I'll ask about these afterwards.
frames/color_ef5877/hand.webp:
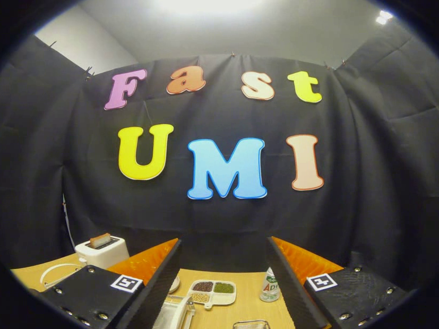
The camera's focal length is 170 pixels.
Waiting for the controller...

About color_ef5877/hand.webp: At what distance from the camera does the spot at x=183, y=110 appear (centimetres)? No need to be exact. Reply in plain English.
80 cm, roughly.
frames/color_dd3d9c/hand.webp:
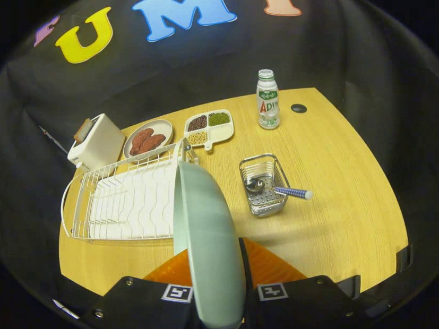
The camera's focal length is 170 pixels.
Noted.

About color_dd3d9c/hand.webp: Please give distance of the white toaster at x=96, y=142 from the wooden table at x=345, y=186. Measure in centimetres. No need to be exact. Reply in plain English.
They're about 72 cm apart.
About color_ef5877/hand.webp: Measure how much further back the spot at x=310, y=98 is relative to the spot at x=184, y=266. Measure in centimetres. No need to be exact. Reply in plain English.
Close to 10 cm.
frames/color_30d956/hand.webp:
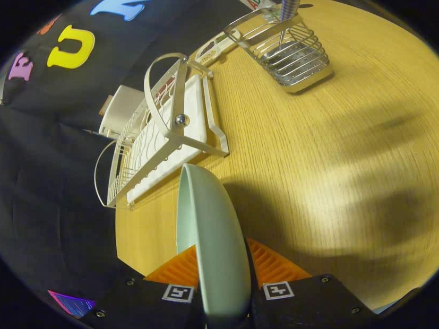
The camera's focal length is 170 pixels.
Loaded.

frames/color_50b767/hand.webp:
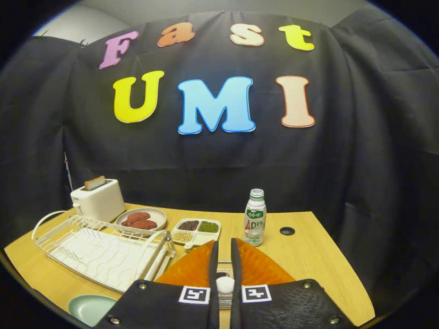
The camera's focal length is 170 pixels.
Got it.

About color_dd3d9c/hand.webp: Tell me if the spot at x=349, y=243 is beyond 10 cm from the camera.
yes
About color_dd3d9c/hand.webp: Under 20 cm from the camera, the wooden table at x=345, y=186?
no
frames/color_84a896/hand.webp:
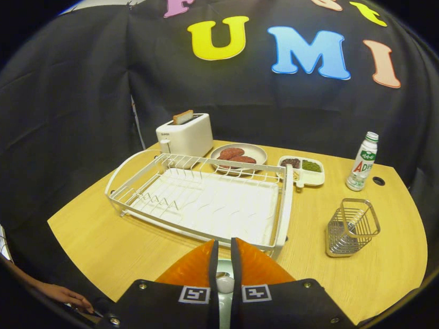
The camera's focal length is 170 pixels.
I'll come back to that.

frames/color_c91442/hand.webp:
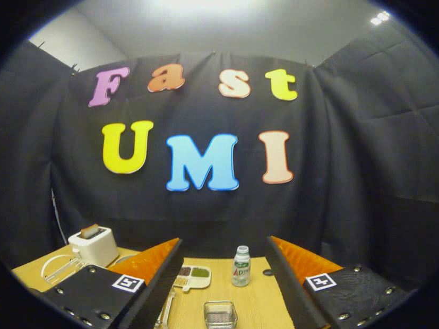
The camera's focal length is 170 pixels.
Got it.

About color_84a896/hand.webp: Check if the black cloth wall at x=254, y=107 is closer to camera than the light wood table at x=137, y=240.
no
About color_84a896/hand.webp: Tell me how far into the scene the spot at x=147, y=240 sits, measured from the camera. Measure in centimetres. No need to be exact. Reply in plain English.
Approximately 31 cm.
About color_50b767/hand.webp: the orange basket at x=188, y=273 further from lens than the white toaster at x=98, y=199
no
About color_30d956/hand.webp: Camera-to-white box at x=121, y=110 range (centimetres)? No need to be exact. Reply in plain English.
About 48 cm.
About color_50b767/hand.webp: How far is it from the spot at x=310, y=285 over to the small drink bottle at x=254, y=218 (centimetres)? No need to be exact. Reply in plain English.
About 39 cm.
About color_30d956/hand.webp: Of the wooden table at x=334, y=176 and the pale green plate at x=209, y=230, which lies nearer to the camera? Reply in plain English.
The pale green plate, it seems.
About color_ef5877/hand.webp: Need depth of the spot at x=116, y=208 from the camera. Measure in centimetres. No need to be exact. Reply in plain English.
Depth: 73 cm.
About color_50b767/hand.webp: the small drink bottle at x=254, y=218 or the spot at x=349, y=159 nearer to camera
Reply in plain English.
Looks like the small drink bottle at x=254, y=218.
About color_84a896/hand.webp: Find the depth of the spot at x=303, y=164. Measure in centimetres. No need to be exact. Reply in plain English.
Around 54 cm.
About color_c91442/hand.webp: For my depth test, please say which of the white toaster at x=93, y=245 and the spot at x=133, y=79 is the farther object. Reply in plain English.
It's the spot at x=133, y=79.
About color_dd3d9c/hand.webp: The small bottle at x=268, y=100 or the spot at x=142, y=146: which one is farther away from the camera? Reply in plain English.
The spot at x=142, y=146, by depth.
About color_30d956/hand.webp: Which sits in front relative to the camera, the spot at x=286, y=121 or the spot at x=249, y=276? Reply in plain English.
The spot at x=249, y=276, by the look of it.
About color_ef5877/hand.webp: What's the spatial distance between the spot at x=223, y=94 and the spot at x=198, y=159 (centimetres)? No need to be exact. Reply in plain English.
Estimated: 39 cm.
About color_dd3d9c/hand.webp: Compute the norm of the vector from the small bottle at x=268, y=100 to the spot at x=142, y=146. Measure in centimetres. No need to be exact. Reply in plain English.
I'd say 42 cm.
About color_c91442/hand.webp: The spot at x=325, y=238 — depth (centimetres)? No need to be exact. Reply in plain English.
73 cm.
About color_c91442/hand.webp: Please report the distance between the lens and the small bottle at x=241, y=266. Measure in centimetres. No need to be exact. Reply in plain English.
Approximately 44 cm.
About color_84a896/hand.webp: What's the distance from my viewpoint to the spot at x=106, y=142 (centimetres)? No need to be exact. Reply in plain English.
80 cm.
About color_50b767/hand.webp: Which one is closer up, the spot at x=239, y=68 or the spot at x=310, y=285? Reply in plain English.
The spot at x=310, y=285 is in front.
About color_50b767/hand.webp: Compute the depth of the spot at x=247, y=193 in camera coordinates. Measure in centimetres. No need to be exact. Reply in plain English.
79 cm from the camera.
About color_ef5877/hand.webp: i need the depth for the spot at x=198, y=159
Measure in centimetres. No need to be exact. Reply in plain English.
76 cm.
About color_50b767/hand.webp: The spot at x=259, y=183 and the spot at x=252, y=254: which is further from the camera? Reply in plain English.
It would be the spot at x=259, y=183.
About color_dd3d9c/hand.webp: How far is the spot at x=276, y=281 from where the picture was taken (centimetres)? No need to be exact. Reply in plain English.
Its depth is about 7 cm.
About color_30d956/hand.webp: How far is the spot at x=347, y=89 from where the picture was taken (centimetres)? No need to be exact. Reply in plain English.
Estimated at 12 cm.
